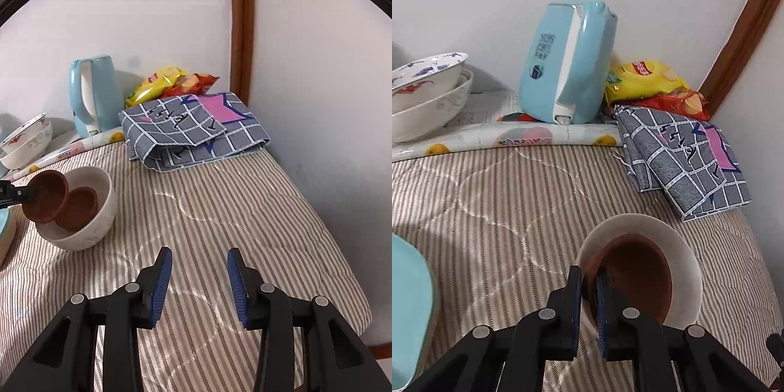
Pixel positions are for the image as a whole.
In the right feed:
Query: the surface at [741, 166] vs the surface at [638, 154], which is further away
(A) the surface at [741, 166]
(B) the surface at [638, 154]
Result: (A)
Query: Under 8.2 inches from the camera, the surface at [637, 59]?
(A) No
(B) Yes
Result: (A)
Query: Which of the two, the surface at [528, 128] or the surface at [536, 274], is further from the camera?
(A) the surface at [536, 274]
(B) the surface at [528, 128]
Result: (B)
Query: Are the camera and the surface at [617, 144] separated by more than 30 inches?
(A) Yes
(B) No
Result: (B)
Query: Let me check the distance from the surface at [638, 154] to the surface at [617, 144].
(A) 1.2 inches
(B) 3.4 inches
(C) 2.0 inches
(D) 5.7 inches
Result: (C)
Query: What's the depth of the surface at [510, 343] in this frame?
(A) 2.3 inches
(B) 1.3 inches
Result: (A)
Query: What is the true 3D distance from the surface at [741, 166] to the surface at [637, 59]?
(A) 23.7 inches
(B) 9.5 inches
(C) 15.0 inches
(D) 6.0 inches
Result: (C)
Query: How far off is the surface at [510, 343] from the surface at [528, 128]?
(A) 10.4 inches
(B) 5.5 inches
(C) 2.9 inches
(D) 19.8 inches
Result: (A)
